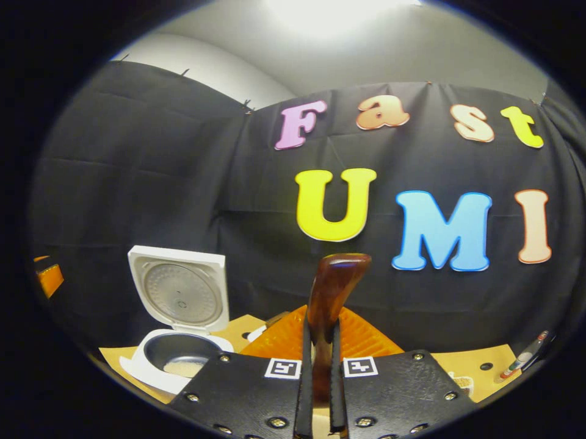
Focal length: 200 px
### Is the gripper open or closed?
The gripper is closed around a glossy brown handle-like object.

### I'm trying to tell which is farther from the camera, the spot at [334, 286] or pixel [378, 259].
pixel [378, 259]

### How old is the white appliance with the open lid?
The photo doesn't show how old the appliance is, so I can't tell.

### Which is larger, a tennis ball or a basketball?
A basketball is larger than a tennis ball.

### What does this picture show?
A wide-angle view from a gripper holding a glossy brown object, with a white rice cooker standing open on a table and colorful letters reading "Fast UMI" on a black curtain behind.

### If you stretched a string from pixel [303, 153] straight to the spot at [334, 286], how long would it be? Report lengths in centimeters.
82.7 centimeters

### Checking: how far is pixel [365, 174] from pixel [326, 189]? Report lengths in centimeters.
16.0 centimeters

